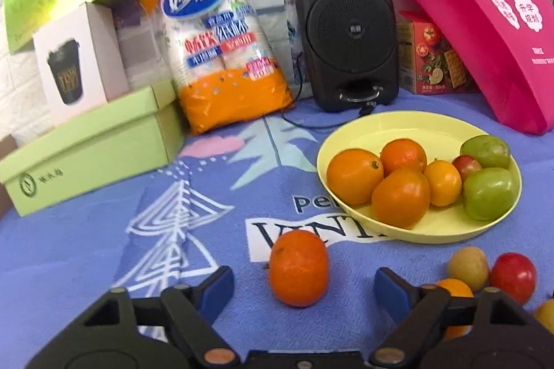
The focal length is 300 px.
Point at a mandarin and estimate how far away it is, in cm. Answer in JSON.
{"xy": [298, 268], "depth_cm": 14.3}
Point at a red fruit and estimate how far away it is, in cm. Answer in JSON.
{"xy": [513, 277], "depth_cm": 12.4}
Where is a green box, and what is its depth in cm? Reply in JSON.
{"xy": [90, 155], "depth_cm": 27.9}
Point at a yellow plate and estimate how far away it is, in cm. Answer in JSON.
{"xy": [371, 131], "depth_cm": 30.7}
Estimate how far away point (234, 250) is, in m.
0.194
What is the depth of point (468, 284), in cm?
13.9
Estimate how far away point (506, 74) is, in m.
0.274
